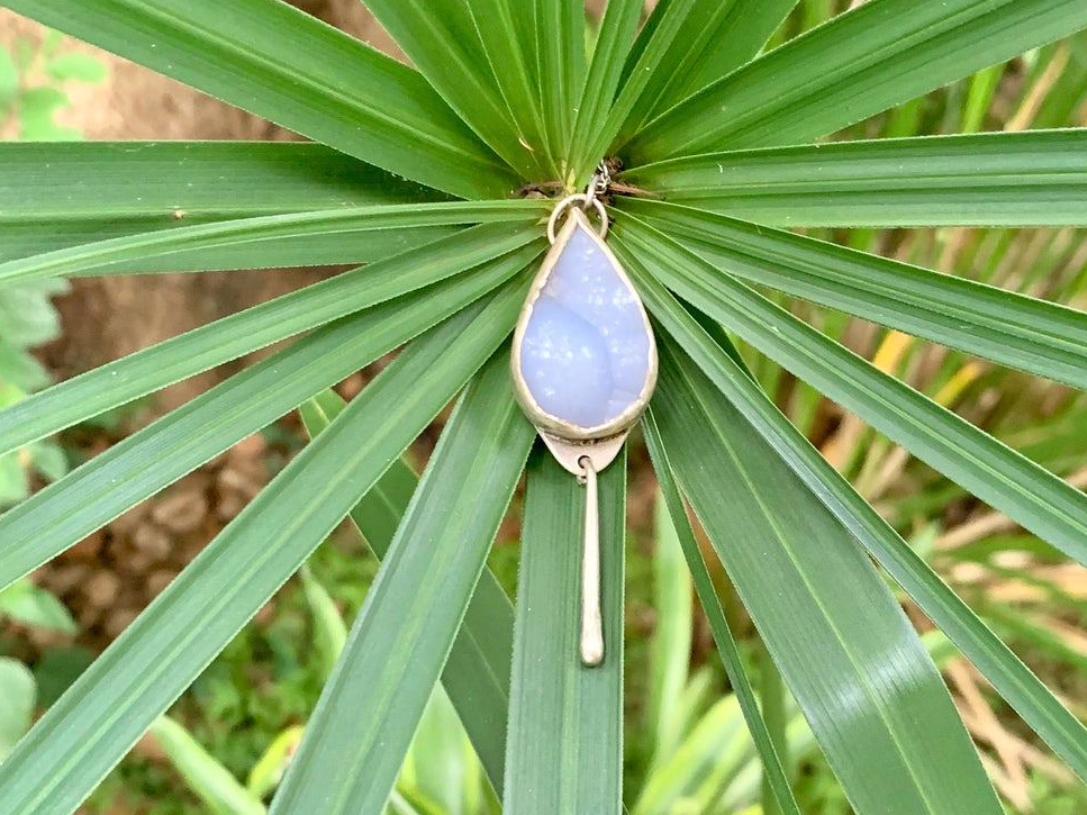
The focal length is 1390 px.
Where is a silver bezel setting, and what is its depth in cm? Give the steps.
Pixel: (536, 284)
Edge pixels: (571, 198), (573, 464)
Size in the image = sqrt((573 - 571)^2 + (464 - 198)^2) = 266 px
Actual size: about 3.3 cm
Depth = focal length * actual size / size in the image = 1390 * 3.3 / 266 = 17.2 cm
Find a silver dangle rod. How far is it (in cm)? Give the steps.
Pixel: (591, 568)
Edge pixels: (585, 453), (594, 668)
Size in the image = sqrt((594 - 585)^2 + (668 - 453)^2) = 215 px
Actual size: about 2.5 cm
Depth = focal length * actual size / size in the image = 1390 * 2.5 / 215 = 16.2 cm
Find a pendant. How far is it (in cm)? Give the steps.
Pixel: (585, 369)
Edge pixels: (576, 196), (594, 663)
Size in the image = sqrt((594 - 576)^2 + (663 - 196)^2) = 467 px
Actual size: about 5.7 cm
Depth = focal length * actual size / size in the image = 1390 * 5.7 / 467 = 17.0 cm
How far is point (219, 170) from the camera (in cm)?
16.9
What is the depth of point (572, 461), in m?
0.172
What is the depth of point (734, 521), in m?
0.177
